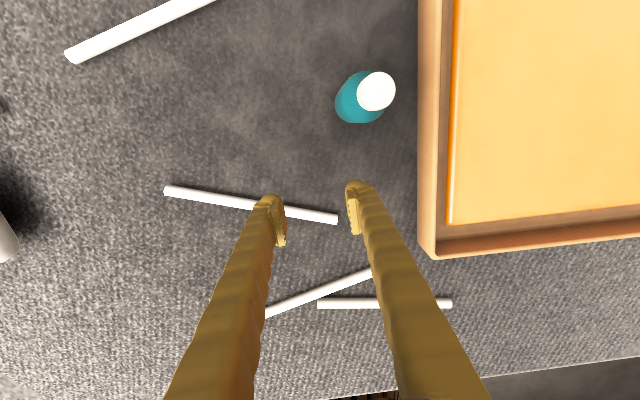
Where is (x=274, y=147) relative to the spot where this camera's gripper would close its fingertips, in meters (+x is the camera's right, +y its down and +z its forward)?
(-0.058, -0.079, 0.098)

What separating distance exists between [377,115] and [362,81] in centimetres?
4.6

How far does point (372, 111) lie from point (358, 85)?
1.02 inches

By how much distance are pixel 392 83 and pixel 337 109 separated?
0.109 metres

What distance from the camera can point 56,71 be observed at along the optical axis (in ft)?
0.979

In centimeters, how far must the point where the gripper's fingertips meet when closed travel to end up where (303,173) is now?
12.1

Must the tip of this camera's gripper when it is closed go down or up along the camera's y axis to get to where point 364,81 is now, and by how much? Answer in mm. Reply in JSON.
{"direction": "up", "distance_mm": 100}

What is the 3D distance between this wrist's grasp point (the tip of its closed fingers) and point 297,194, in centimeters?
12.4

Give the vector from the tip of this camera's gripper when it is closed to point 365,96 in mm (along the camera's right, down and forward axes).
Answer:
(40, -90, -40)

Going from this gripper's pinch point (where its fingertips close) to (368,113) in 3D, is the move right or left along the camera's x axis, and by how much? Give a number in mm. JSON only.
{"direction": "right", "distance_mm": 49}

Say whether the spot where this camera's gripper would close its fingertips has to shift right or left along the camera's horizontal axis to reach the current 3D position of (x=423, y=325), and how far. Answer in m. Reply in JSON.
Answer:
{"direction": "right", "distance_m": 0.036}

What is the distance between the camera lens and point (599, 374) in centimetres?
149.1

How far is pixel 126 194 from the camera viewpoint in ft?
1.136

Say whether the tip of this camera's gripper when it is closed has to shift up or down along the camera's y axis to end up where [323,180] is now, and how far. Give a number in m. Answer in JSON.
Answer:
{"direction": "up", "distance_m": 0.036}

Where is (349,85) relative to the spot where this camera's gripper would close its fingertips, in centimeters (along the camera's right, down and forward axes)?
(3.2, -11.5, -0.4)

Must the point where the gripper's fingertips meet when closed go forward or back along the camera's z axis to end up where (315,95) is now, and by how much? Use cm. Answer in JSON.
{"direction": "forward", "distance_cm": 8.0}

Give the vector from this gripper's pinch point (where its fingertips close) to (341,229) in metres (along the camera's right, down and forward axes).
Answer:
(0.037, 0.036, 0.137)

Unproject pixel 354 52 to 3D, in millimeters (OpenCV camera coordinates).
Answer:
(42, -181, 300)

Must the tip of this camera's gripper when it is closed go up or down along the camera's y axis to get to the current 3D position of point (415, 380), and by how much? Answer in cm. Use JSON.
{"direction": "down", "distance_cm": 3.7}

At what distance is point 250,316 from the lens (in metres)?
0.099
